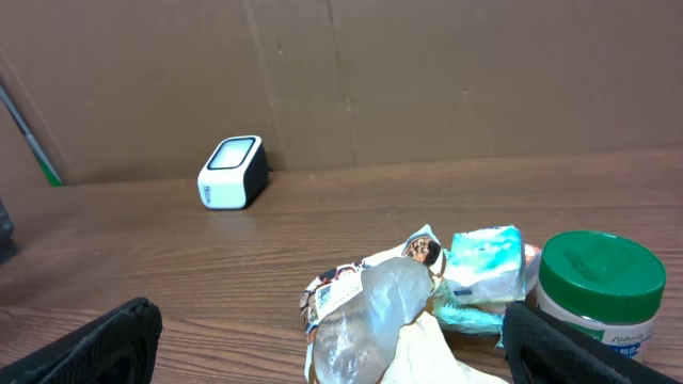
After going 20 centimeters forward, am I still short of the green-lidded jar?
no
From the wrist camera view, is the green-lidded jar on the gripper's left side?
no
